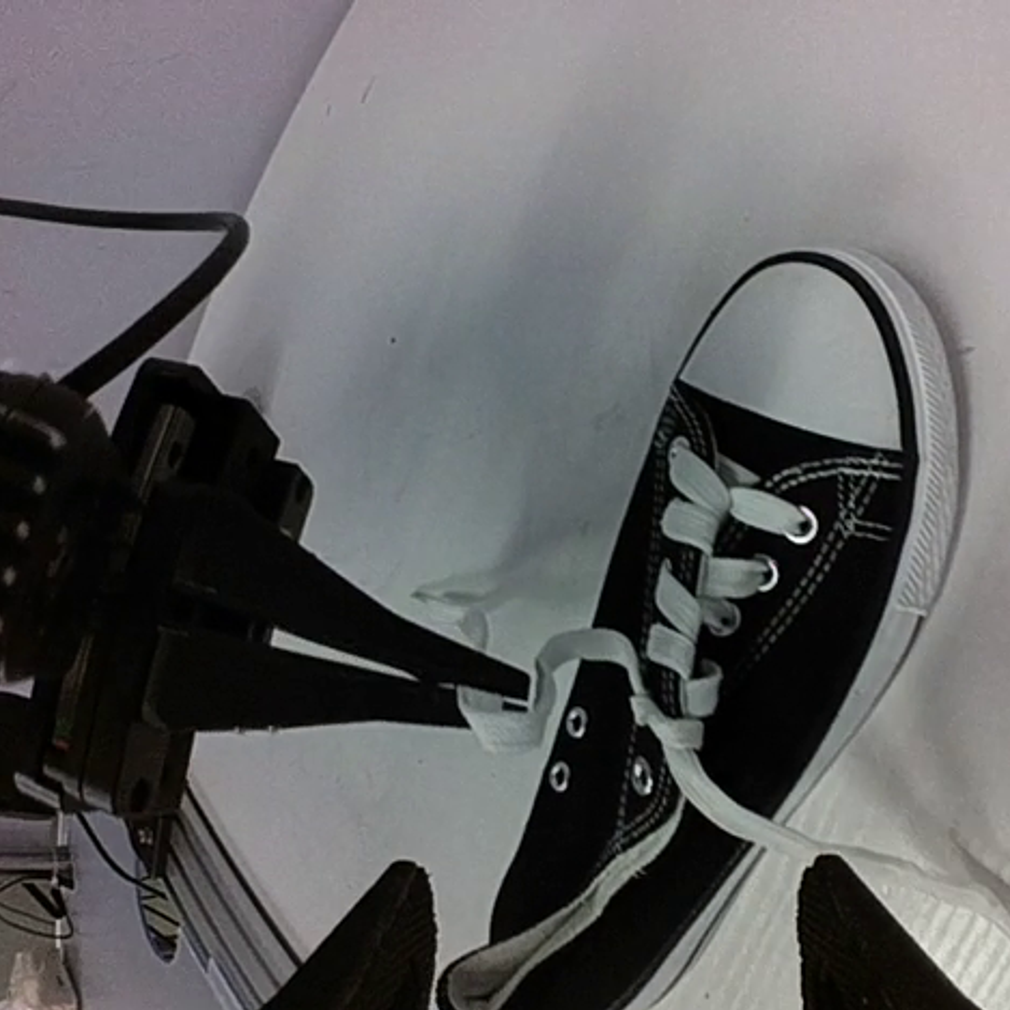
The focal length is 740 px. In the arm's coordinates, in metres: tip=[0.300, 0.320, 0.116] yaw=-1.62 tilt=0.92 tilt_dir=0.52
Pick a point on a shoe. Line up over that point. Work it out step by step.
Shoe: pixel (774, 576)
Going straight down, the gripper lands at: (877, 795)
Error right in the picture ≈ -0.015 m
Error up in the picture ≈ 0.058 m
Picture right, in the arm's axes = (cos(yaw), sin(yaw)) = (cos(-1.62), sin(-1.62)) = (-0.049, -0.999)
Picture up, in the arm's axes = (-sin(yaw), cos(yaw)) = (0.999, -0.049)
Move = error right * picture right + error up * picture up = -0.015 * (-0.049, -0.999) + 0.058 * (0.999, -0.049) = (0.059, 0.012) m
Target = tip + move = (0.300, 0.320) + (0.059, 0.012) = (0.359, 0.332) m
Distance to move = sqrt(0.059^2 + 0.012^2) = 0.060 m
Lined up to begin with (within 0.02 m)? 0.060 >= 0.02, so no
